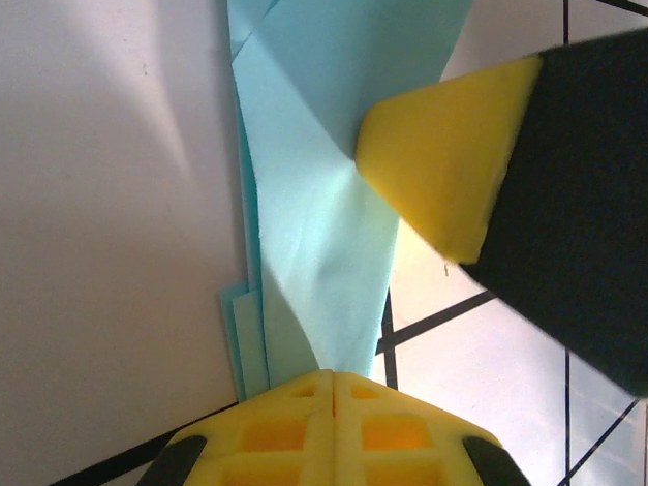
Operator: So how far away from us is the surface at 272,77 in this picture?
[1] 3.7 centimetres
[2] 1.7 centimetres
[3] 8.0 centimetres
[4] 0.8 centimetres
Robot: 3
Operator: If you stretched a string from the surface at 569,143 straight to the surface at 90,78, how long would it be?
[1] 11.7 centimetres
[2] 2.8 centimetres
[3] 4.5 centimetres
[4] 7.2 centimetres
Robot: 4
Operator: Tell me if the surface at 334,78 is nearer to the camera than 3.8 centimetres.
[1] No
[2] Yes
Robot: 1
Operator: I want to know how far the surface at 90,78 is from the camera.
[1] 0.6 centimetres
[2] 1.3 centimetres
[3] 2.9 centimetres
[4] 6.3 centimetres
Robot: 4
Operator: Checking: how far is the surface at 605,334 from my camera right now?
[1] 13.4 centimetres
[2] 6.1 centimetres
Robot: 2
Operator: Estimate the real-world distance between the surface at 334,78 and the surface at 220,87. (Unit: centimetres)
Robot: 2.6 centimetres
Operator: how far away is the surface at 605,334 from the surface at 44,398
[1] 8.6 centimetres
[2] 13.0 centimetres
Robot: 1
